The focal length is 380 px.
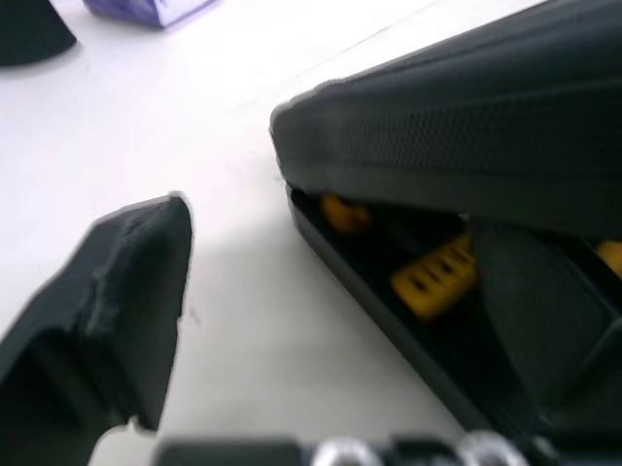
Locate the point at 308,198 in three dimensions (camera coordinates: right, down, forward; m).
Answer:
(-0.001, -0.012, 0.133)

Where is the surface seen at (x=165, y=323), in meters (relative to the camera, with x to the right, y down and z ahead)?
(-0.028, 0.017, 0.073)

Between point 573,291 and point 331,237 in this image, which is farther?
point 331,237

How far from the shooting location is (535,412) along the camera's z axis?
8.4 cm

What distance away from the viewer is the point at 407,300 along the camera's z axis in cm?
10.6

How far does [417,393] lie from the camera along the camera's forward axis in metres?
0.112

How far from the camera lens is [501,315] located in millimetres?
80

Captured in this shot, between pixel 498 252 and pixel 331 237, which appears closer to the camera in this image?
pixel 498 252

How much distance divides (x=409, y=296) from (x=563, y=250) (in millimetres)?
49

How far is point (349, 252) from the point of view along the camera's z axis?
12.1 centimetres

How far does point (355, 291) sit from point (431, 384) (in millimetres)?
36

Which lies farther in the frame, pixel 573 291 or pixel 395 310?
pixel 395 310

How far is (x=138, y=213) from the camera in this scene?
0.077 meters

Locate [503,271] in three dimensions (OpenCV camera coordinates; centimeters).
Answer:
(3.7, 0.8, 7.4)

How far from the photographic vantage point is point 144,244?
0.065 metres

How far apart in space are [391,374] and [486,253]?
0.057 meters

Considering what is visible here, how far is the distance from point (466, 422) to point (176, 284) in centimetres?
8.0

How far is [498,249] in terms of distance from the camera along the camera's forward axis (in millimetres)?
74

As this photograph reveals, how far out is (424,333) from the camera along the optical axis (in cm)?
10.3
